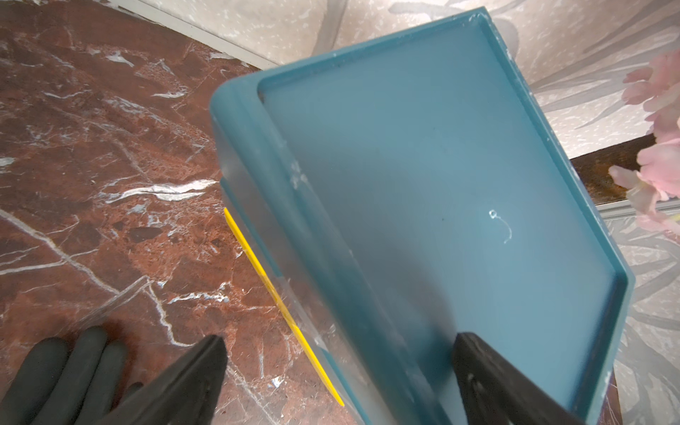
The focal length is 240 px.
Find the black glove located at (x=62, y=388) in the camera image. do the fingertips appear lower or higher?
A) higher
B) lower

A

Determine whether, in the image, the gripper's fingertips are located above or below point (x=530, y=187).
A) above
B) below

B

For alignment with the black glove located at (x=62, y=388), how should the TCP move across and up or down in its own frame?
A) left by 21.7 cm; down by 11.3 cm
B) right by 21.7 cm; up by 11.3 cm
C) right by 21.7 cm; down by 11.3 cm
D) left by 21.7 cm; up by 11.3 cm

A

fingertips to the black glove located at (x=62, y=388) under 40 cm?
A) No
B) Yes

B

